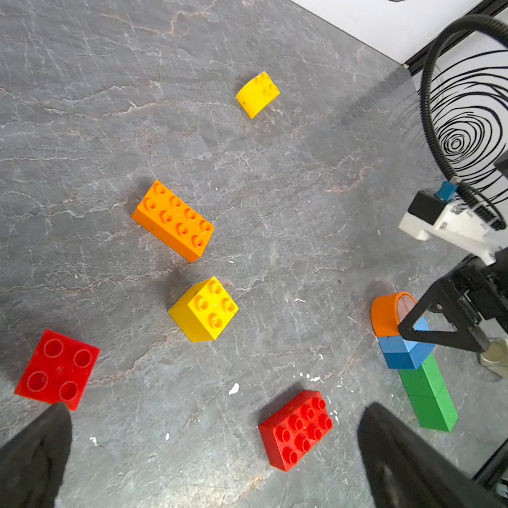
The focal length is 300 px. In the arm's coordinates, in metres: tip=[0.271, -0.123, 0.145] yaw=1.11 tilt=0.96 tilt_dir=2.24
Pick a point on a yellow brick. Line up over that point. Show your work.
Yellow brick: at (258, 92)
Spot straight below the gripper: (113, 388)
Error right in the image ≈ 0.127 m
Error up in the image ≈ 0.293 m
Image right, in the arm's axes = (cos(yaw), sin(yaw)) = (cos(1.11), sin(1.11)) = (0.445, 0.896)
Image up, in the arm's axes = (-sin(yaw), cos(yaw)) = (-0.896, 0.445)
Move = error right · image right + error up · image up = 0.127 · (0.445, 0.896) + 0.293 · (-0.896, 0.445) = (-0.206, 0.244) m
Target = tip + move = (0.271, -0.123) + (-0.206, 0.244) = (0.065, 0.121) m
Distance to move = √((-0.206)² + 0.244²) = 0.319 m
Lined up before the move (within 0.02 m)? 0.319 ≥ 0.02, so no
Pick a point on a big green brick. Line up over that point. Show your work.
Big green brick: at (422, 382)
Spot straight below the gripper: (113, 388)
Error right in the image ≈ 0.351 m
Error up in the image ≈ -0.005 m, ignoring height (the point only appears above the landing spot because of the viewpoint)
Image right, in the arm's axes = (cos(yaw), sin(yaw)) = (cos(1.11), sin(1.11)) = (0.445, 0.896)
Image up, in the arm's axes = (-sin(yaw), cos(yaw)) = (-0.896, 0.445)
Move = error right · image right + error up · image up = 0.351 · (0.445, 0.896) + (-0.005) · (-0.896, 0.445) = (0.161, 0.312) m
Target = tip + move = (0.271, -0.123) + (0.161, 0.312) = (0.432, 0.189) m
Distance to move = √(0.161² + 0.312²) = 0.351 m
Lined up before the move (within 0.02 m)? 0.351 ≥ 0.02, so no
